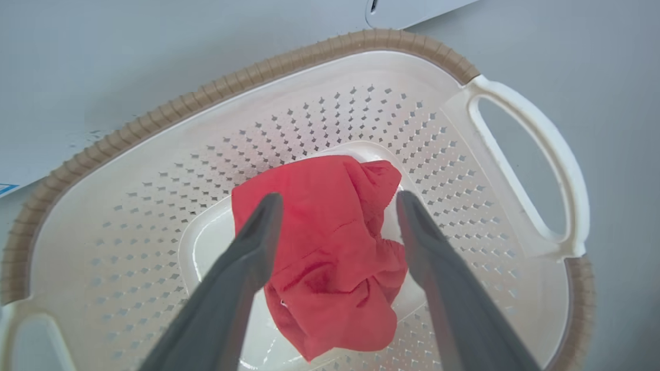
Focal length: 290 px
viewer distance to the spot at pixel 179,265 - 272mm
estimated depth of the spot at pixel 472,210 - 249mm
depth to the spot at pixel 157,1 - 172mm
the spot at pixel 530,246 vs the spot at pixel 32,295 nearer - the spot at pixel 32,295
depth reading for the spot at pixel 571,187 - 156mm
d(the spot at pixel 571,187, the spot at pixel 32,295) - 307mm
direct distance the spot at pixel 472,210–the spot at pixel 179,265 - 269mm
